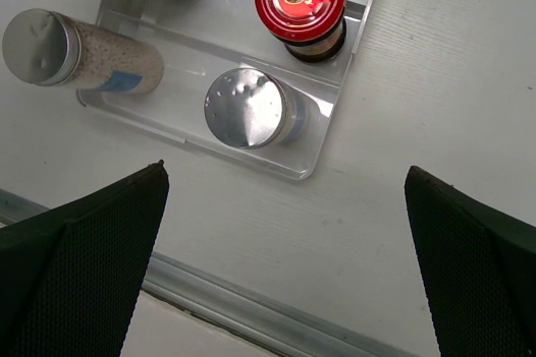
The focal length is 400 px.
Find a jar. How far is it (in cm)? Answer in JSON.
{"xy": [51, 50], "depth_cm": 29.6}
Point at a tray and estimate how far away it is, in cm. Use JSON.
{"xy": [207, 31], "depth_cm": 43.7}
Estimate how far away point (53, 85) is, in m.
0.311
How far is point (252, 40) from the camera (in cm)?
43.0
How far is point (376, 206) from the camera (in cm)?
41.8
